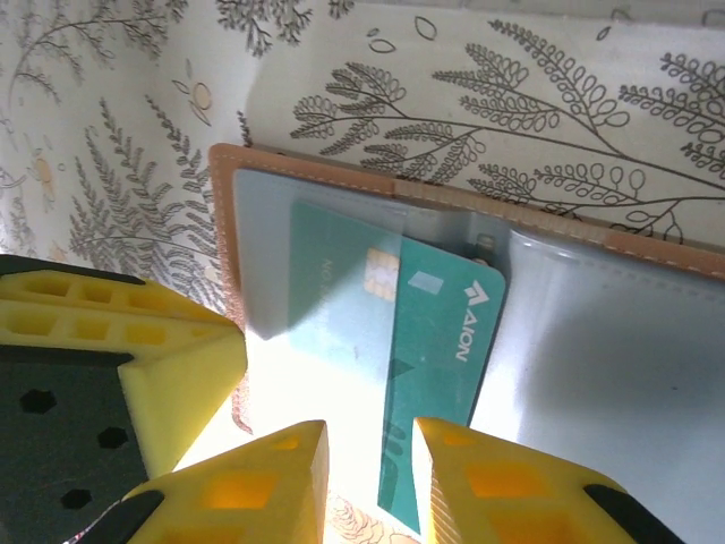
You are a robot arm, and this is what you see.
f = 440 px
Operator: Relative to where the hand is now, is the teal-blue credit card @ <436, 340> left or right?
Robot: right
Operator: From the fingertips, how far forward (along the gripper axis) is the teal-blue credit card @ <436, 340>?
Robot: 1 cm
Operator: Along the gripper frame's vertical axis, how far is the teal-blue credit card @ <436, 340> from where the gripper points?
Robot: up: 2 cm
